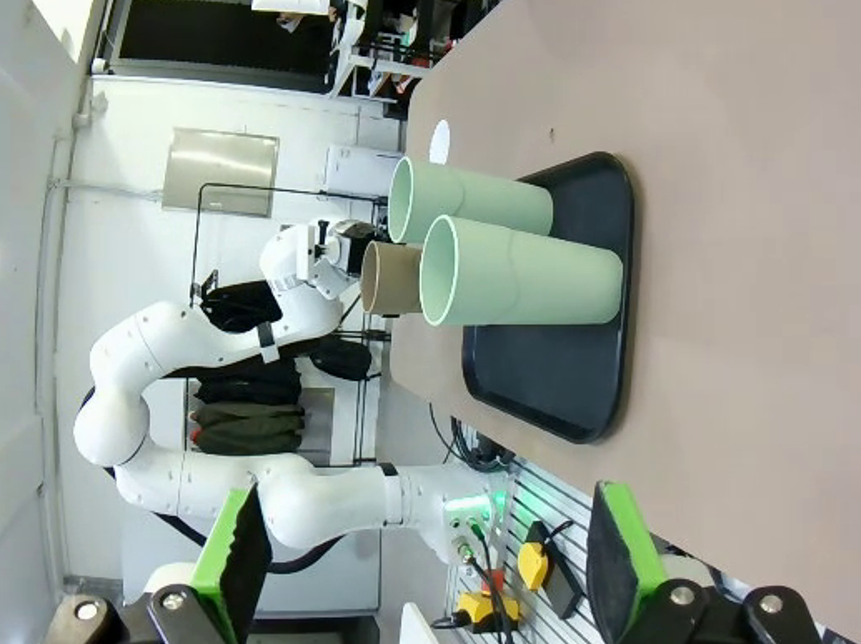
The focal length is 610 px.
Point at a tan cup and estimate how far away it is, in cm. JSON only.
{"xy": [388, 265], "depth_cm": 65.9}
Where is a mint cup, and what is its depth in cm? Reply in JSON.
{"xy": [485, 273], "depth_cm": 43.9}
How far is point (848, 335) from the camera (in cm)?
27.9
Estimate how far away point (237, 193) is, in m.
4.101
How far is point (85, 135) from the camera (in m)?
3.756
